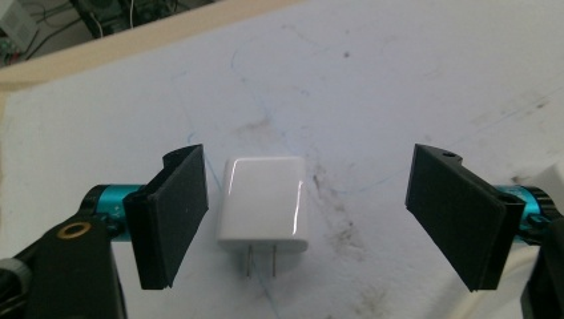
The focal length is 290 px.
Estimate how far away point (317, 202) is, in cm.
18.0
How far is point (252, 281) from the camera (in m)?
0.157
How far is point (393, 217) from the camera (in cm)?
17.3
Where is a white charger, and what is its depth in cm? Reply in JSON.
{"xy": [264, 202], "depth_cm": 15.5}
